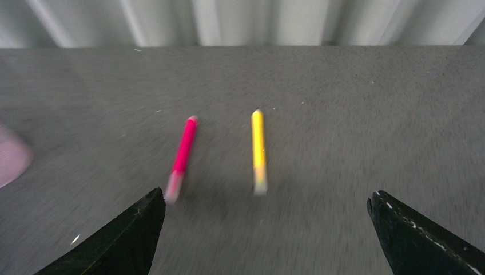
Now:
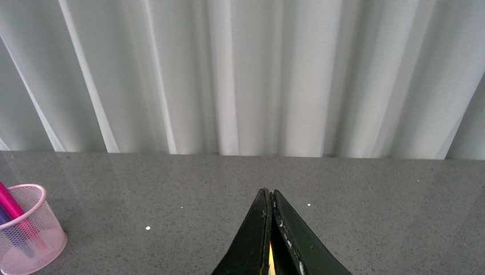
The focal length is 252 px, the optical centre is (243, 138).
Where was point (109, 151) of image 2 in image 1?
[64, 46]
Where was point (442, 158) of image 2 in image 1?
[461, 44]
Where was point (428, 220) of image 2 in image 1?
[431, 117]
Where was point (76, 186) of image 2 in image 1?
[32, 92]
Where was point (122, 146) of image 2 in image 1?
[79, 39]
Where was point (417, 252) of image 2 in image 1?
[413, 152]
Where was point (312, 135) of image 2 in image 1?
[311, 17]
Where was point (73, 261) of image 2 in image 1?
[44, 176]
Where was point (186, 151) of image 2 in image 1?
[158, 42]
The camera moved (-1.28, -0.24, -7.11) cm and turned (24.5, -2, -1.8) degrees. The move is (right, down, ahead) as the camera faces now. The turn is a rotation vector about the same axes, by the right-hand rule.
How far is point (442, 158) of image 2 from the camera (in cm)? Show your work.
Same point in image 1: (461, 44)
Lens distortion: too large to triangulate
Estimated depth ≈ 58.7 cm
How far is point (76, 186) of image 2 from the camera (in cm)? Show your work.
Same point in image 1: (32, 92)
Lens distortion: too large to triangulate
Estimated depth ≈ 52.9 cm
